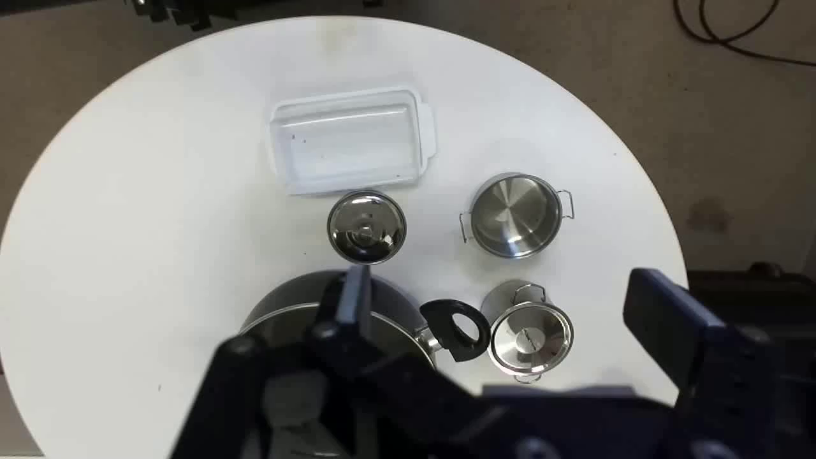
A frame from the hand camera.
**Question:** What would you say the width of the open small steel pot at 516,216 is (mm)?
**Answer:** To fit around the open small steel pot at 516,216, the fingers should spread 103 millimetres.

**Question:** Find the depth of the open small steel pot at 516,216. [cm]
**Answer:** The depth of the open small steel pot at 516,216 is 53.8 centimetres.

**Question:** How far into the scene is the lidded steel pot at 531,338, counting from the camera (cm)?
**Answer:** Along the camera's viewing axis, the lidded steel pot at 531,338 is 54.1 centimetres out.

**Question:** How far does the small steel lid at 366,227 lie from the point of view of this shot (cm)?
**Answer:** The estimated depth of the small steel lid at 366,227 from the camera is 55.0 centimetres.

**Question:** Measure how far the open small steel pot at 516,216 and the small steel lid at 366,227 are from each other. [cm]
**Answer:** The segment joining the open small steel pot at 516,216 and the small steel lid at 366,227 has a length of 17.3 centimetres.

